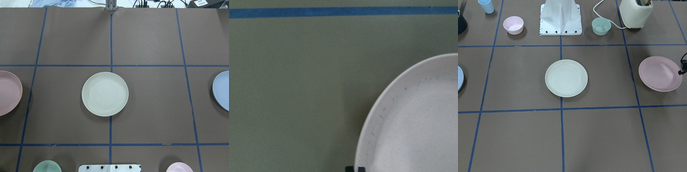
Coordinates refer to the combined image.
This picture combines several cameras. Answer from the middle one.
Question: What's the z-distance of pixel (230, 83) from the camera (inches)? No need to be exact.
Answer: Approx. 7 in.

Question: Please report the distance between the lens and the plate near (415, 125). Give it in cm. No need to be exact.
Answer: Approx. 18 cm.

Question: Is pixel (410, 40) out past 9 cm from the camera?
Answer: Yes.

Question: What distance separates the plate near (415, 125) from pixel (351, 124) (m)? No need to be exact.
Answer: Approx. 0.07 m.

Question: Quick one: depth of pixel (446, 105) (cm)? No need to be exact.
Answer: Approx. 18 cm.

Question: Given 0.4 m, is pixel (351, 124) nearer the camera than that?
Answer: Yes.

